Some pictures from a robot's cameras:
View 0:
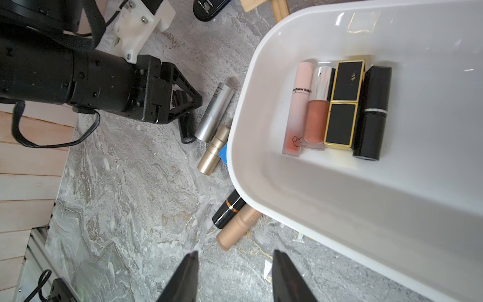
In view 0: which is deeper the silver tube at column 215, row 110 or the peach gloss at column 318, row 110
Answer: The silver tube
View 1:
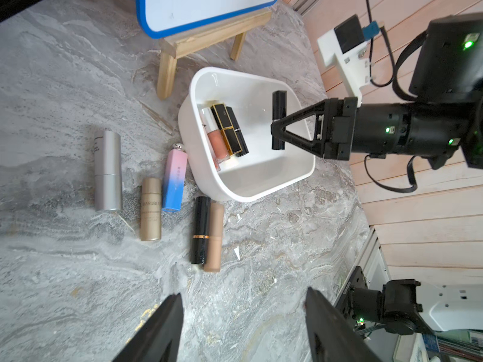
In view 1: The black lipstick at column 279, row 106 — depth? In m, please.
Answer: 0.285 m
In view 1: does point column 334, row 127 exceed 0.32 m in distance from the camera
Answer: No
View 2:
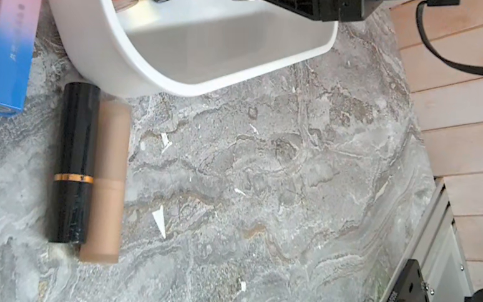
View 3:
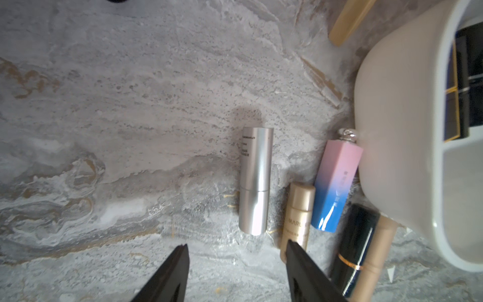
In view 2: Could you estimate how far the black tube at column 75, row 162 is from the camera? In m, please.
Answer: 0.206 m
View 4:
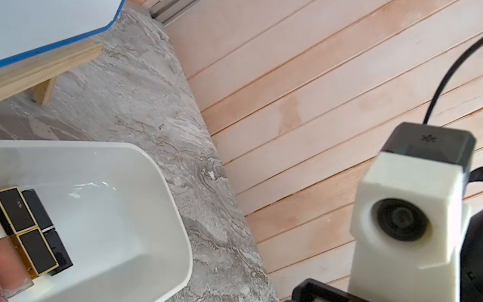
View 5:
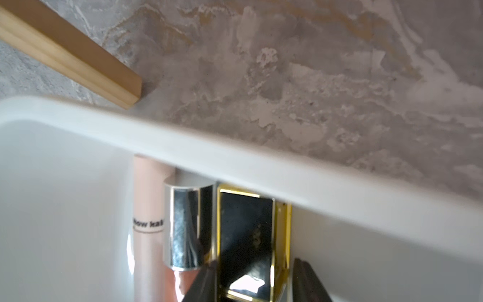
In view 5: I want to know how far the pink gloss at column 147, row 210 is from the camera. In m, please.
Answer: 0.110 m
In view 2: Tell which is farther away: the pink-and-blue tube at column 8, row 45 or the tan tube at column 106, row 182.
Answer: The tan tube
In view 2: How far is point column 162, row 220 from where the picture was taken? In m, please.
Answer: 0.269 m
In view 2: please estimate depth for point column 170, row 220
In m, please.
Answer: 0.273 m
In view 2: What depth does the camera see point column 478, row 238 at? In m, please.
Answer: 0.748 m
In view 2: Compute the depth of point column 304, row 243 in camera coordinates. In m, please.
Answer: 0.394 m
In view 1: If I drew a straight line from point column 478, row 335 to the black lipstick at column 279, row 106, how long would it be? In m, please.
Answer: 0.867 m
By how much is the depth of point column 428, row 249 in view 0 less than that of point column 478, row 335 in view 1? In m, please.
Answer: 0.399 m
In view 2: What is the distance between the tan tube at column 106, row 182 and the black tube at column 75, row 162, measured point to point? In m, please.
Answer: 0.020 m
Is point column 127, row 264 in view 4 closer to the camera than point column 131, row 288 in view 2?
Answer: No
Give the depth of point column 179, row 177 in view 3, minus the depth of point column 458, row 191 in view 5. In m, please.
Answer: 0.053 m
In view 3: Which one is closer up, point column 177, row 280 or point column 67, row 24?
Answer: Point column 177, row 280
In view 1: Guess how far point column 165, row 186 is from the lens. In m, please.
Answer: 0.237 m
